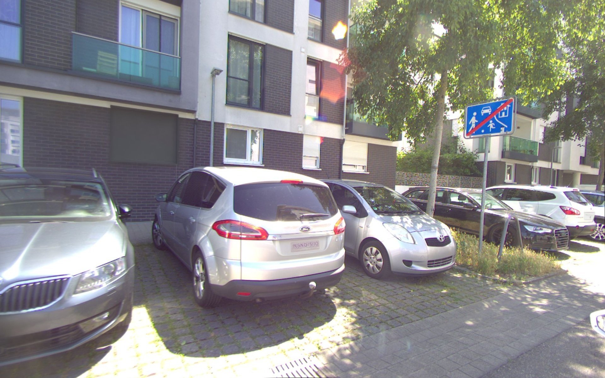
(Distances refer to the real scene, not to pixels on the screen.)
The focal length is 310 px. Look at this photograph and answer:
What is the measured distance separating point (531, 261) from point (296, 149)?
26.2 feet

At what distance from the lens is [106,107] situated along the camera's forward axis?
840 centimetres

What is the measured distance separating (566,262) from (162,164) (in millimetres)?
10416

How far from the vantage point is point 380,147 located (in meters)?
14.0

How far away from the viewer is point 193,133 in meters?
9.58

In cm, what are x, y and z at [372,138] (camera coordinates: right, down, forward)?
(301, -225, 1372)

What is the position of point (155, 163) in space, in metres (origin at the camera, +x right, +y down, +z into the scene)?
(-4.39, -0.80, 9.15)

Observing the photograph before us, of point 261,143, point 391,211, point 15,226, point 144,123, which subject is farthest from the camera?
point 261,143

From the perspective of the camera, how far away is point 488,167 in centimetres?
1965

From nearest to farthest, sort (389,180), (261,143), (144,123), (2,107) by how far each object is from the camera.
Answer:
1. (2,107)
2. (144,123)
3. (261,143)
4. (389,180)

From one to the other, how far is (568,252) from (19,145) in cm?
1364

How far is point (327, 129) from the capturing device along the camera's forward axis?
12407 mm

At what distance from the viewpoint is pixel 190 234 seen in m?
3.76

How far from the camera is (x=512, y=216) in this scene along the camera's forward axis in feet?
20.2

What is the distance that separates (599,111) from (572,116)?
1719 millimetres

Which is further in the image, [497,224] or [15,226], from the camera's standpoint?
[497,224]

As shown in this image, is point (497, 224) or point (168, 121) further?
point (168, 121)

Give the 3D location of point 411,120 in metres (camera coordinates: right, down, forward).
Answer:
(3.09, -1.96, 8.93)

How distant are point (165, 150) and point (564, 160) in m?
28.5

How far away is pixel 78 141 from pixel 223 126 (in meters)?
3.98

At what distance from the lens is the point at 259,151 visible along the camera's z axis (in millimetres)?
10944

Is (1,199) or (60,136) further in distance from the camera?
(60,136)

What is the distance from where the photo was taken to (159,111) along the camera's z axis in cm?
909
